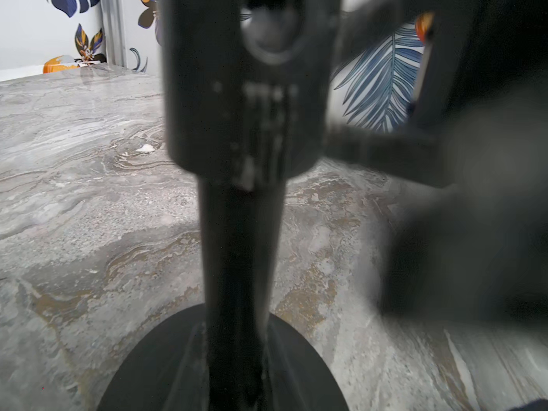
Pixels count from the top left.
* **point (x=538, y=406) distance to camera:** 14 cm
* **depth reading for point (x=144, y=80):** 49 cm
* **point (x=351, y=317) camera depth:** 19 cm
* **lens-to-point (x=117, y=320) distance:** 14 cm
* **point (x=117, y=320) → point (x=144, y=80) length:** 50 cm
* **lens-to-point (x=86, y=210) distance:** 19 cm
